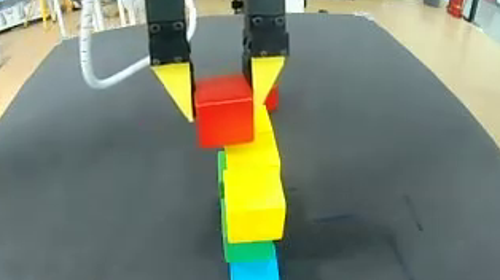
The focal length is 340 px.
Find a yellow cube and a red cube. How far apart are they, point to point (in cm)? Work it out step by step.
Yellow cube: at (253, 191), depth ≈ 17.5 cm
Red cube: at (225, 115), depth ≈ 18.0 cm
Difference in the image plane ≈ 4.4 cm
Depth difference = 18.0 − 17.5 = 0.5 cm
Distance = √(difference in the image plane² + depth difference²) = √(4.4² + 0.5²) = 4.4 cm
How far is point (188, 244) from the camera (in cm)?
25.5
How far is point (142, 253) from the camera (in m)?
0.249
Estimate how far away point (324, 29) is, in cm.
56.0
